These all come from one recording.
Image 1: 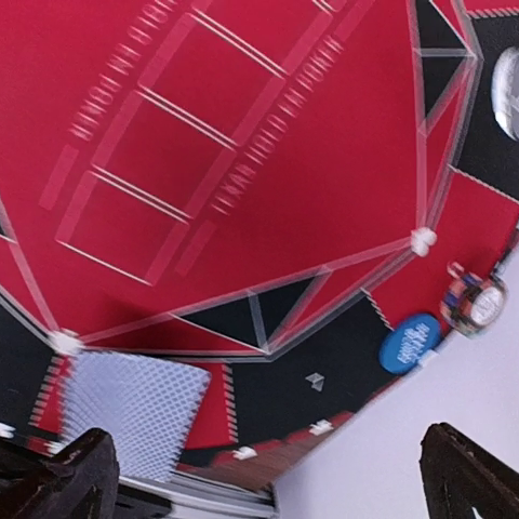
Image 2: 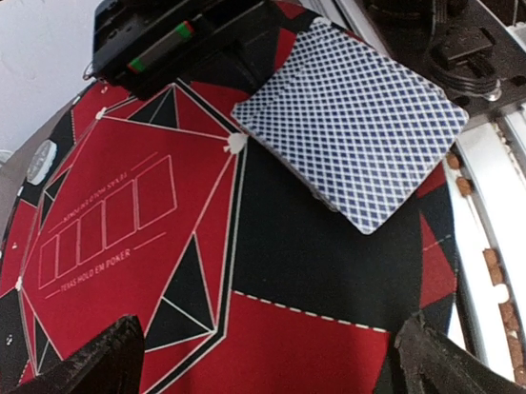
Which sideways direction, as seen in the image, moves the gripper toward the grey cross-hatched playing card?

right

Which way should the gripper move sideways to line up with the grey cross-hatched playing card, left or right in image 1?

left

